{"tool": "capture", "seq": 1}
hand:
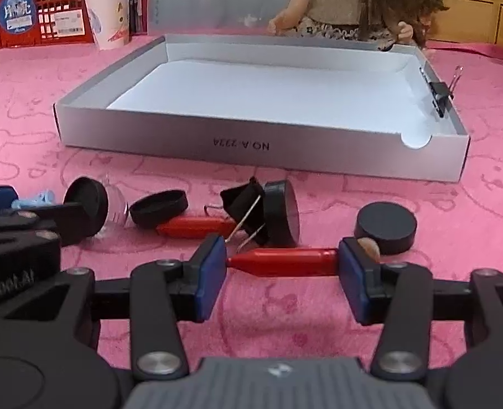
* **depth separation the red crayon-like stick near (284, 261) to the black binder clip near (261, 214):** 54 millimeters
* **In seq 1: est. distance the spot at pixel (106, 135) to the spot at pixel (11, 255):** 210 millimeters
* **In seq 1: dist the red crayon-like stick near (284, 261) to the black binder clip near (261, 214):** 57 millimeters
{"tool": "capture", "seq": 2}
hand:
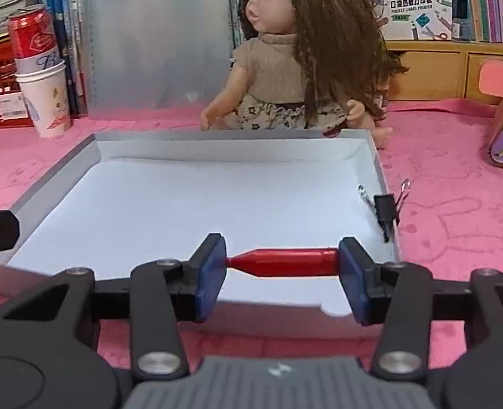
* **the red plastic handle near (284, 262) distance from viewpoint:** 149 millimeters
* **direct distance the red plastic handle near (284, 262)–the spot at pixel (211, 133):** 298 millimeters
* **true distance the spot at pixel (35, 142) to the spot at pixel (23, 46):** 139 millimeters
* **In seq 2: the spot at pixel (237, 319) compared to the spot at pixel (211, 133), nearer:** the spot at pixel (237, 319)
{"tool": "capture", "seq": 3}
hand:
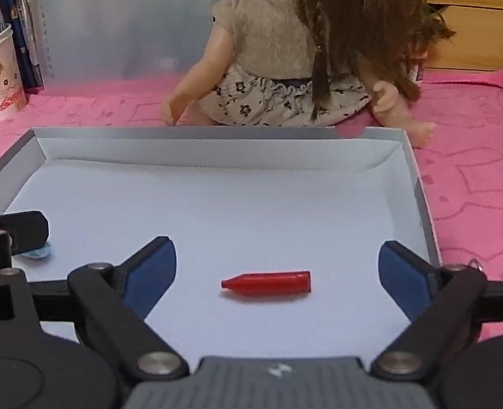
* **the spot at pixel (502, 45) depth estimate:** 347 millimeters
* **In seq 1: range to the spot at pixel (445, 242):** 211 millimeters
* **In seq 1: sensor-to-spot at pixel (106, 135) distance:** 292 millimeters
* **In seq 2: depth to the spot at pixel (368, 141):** 389 millimeters
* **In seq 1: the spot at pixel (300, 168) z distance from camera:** 272 millimeters
